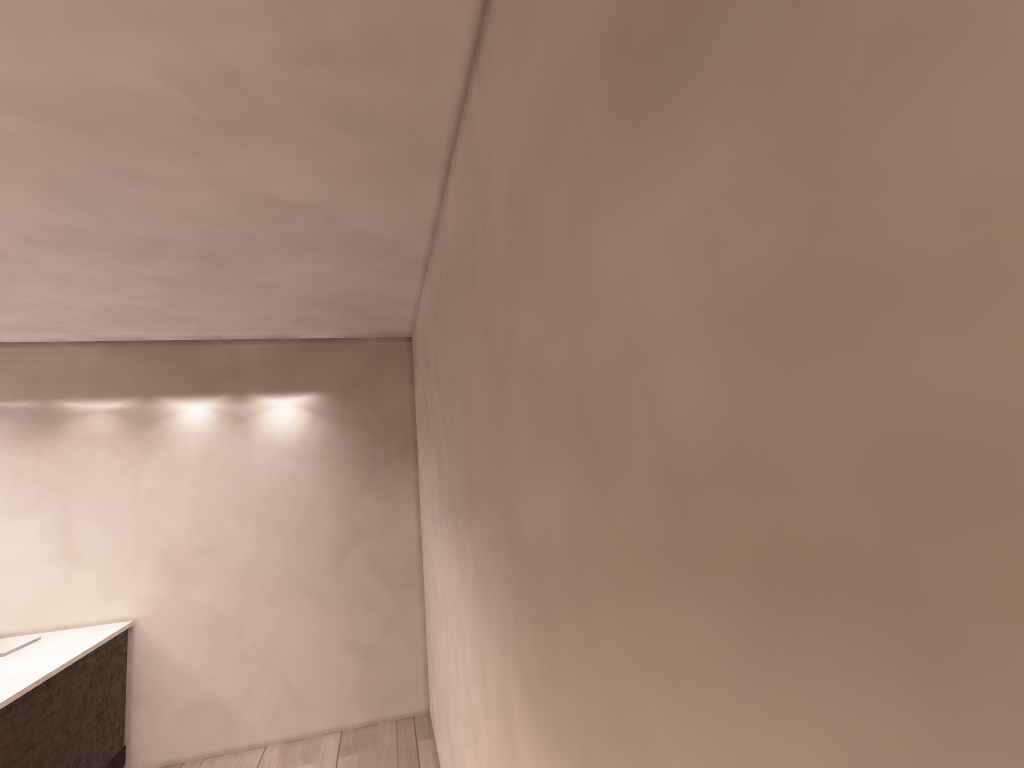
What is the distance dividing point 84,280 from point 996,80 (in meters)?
3.479

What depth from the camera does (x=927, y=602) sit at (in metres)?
0.274

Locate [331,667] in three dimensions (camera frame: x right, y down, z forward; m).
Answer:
(-1.359, 2.135, 3.798)

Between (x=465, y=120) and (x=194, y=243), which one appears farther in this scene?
(x=194, y=243)

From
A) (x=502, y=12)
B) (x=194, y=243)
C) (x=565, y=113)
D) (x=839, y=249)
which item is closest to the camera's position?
(x=839, y=249)

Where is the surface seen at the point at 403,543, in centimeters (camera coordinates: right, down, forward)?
(-87.4, 128.5, 406.1)

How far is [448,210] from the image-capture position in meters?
1.965

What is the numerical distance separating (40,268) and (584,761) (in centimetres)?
316.7

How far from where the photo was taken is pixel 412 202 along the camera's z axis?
2112 millimetres

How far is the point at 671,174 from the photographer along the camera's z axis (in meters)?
0.493

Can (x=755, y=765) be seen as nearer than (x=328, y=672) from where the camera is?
Yes

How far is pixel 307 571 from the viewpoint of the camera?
3.860 metres

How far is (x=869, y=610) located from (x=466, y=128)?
1571 millimetres

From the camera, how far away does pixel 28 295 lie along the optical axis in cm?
279.3

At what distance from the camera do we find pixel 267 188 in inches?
75.90

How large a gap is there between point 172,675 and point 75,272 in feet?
9.207

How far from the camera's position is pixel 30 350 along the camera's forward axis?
364.6cm

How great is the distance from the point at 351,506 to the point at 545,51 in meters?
3.769

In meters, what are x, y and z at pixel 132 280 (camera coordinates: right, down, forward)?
(-2.029, -0.553, 2.696)

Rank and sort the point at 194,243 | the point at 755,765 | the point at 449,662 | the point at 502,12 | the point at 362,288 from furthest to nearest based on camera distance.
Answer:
the point at 362,288 → the point at 449,662 → the point at 194,243 → the point at 502,12 → the point at 755,765

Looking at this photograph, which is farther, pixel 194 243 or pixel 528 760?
pixel 194 243

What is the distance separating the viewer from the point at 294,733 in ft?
12.051

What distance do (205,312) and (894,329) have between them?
377.1 cm
